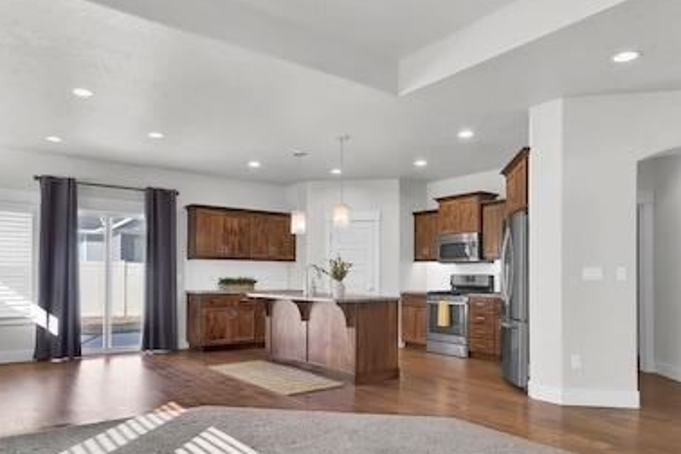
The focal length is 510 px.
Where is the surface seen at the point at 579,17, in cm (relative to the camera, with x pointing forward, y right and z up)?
(335, 148, 129)

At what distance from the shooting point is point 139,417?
3868 millimetres

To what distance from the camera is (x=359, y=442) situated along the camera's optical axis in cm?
330

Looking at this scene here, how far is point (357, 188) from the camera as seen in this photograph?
28.6 ft

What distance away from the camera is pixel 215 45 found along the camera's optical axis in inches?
147

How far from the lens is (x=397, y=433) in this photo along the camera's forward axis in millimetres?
3517

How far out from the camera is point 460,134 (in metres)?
6.05

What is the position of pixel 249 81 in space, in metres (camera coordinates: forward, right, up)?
(4.41, -0.78, 1.21)

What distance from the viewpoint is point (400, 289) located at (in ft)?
27.5

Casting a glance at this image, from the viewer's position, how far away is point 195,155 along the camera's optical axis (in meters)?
7.12

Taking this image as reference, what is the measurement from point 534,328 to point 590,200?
1.27 meters

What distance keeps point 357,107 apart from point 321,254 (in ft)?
13.1

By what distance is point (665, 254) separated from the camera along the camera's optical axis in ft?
19.6

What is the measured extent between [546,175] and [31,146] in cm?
620

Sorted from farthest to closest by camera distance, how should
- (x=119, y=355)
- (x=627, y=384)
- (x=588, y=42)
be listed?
(x=119, y=355) > (x=627, y=384) > (x=588, y=42)

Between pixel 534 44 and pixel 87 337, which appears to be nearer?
pixel 534 44

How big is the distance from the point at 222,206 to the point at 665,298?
638 cm

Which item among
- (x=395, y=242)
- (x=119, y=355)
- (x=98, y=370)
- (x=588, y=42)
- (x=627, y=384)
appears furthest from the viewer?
(x=395, y=242)

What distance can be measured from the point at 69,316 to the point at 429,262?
560 centimetres

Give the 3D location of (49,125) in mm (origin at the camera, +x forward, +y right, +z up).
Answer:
(5662, -3235, 1108)

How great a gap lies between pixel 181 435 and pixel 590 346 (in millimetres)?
3522

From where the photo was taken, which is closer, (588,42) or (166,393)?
(588,42)
